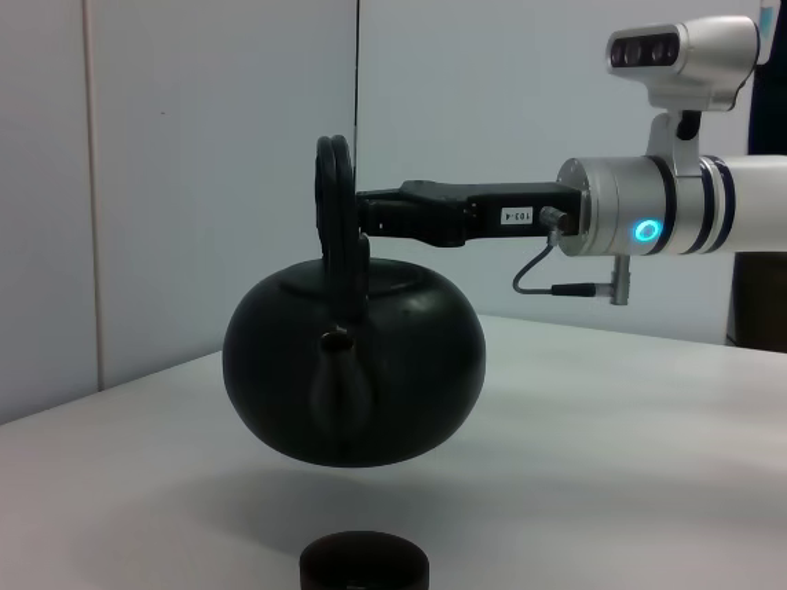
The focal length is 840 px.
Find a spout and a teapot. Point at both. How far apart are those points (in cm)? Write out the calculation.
Spout: pixel (341, 403), depth ≈ 35.6 cm
Teapot: pixel (354, 352), depth ≈ 35.5 cm
Difference in the image plane ≈ 2.2 cm
Depth difference = 35.6 − 35.5 = 0.1 cm
Distance = √(difference in the image plane² + depth difference²) = √(2.2² + 0.1²) = 2.2 cm
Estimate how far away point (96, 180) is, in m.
0.625
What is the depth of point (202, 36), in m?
0.706
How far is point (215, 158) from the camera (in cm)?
74.1
